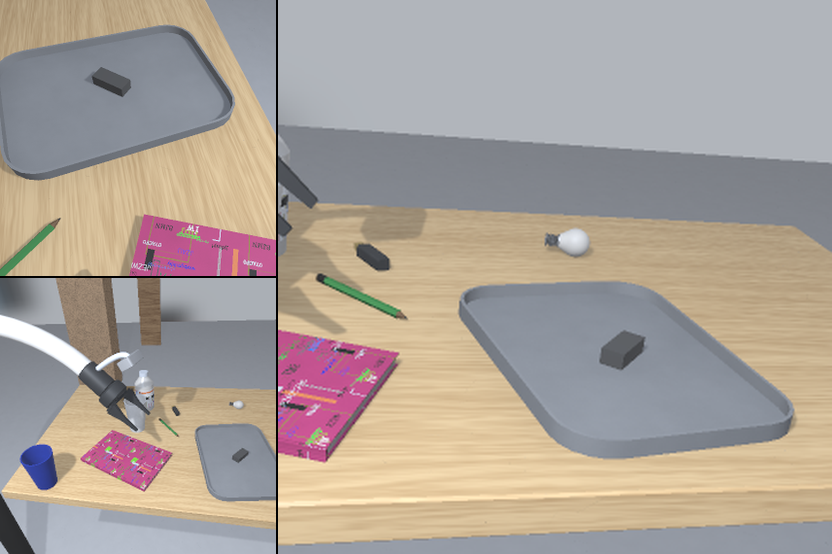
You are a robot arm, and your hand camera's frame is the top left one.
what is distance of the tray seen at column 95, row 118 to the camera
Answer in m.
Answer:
approximately 0.339 m
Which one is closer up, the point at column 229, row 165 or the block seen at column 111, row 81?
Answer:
the point at column 229, row 165
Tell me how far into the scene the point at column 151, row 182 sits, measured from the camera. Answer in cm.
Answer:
approximately 29.0 cm
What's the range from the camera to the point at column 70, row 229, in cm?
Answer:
approximately 26.6 cm
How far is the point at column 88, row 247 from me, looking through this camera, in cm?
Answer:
approximately 25.5 cm
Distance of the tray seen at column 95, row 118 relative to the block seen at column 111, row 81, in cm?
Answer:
approximately 5.1 cm
